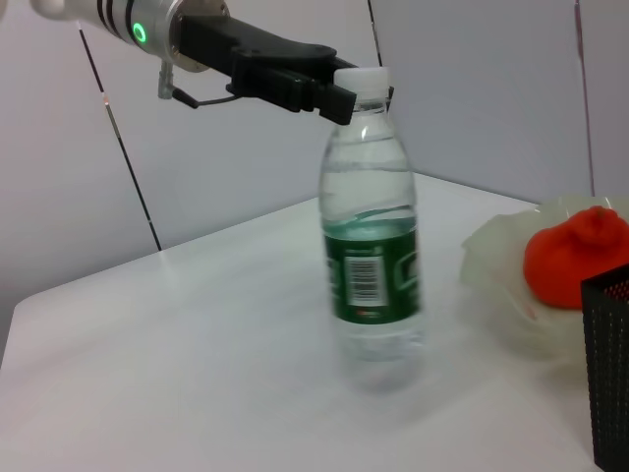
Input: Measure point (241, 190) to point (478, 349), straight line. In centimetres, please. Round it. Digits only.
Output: 51
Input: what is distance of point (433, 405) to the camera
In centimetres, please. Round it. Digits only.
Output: 40
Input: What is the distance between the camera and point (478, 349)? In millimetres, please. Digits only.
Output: 447
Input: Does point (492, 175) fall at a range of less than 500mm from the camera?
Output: nope
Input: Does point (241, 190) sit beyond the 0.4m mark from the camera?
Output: yep
